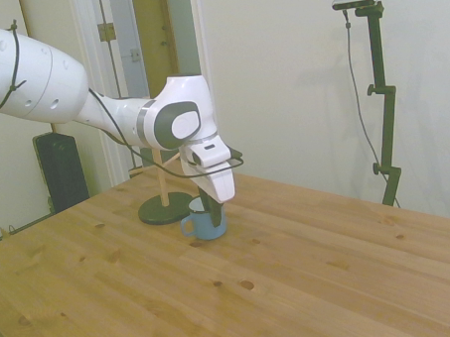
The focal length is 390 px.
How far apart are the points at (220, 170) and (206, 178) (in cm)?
5.6
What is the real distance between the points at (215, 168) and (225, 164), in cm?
2.4
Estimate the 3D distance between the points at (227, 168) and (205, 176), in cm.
6.6
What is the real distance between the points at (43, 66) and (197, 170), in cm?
42.1
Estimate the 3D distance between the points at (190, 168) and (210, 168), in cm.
12.9
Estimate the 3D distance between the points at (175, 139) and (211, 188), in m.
0.150
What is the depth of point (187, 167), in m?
0.896
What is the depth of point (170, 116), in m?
0.695
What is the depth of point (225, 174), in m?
0.763
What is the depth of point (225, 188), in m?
0.764
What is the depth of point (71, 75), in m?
0.538
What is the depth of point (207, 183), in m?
0.806
